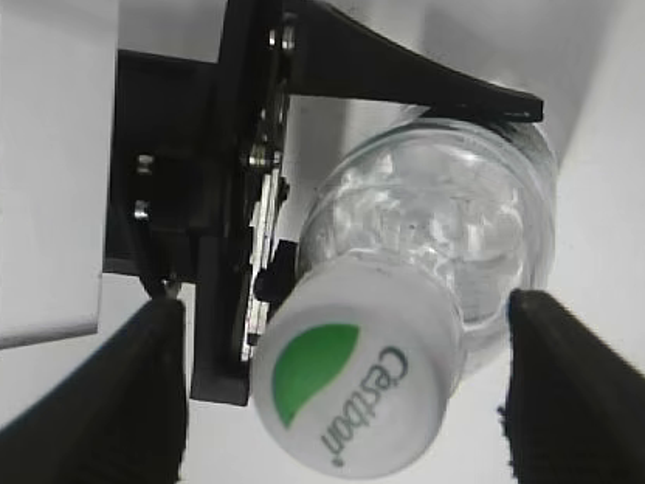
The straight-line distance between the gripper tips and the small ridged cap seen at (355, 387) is 0.8 centimeters.
